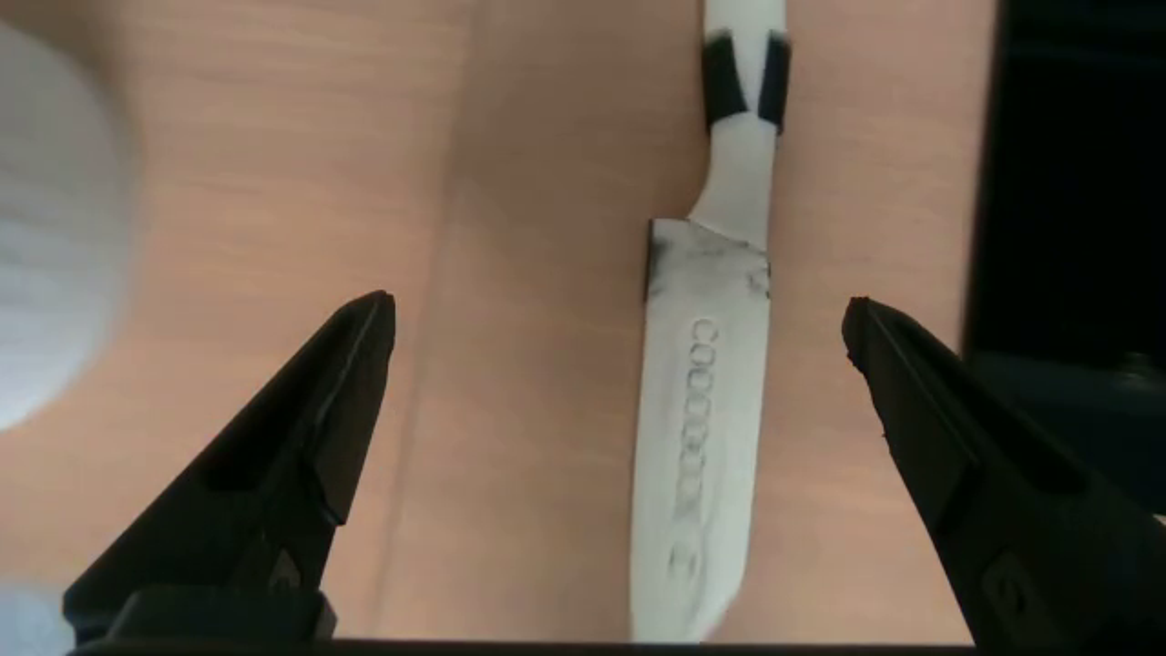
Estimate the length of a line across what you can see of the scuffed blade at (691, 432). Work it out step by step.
Actual size ≈ 3.9 cm
Opposite edges: (637, 428), (757, 437)
Size in pixels = √((757 − 637)² + (437 − 428)²) = 120 px
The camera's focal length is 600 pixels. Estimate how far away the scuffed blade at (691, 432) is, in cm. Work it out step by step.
Distance from the camera = focal length × actual size ÷ size in pixels = 600 × 3.9 ÷ 120 = 19.5 cm
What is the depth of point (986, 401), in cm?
9.2
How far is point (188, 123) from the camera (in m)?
0.228
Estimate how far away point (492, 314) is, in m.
0.217
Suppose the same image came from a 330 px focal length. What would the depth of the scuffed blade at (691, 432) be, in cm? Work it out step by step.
Distance from the camera = focal length × actual size ÷ size in pixels = 330 × 3.9 ÷ 120 = 10.7 cm
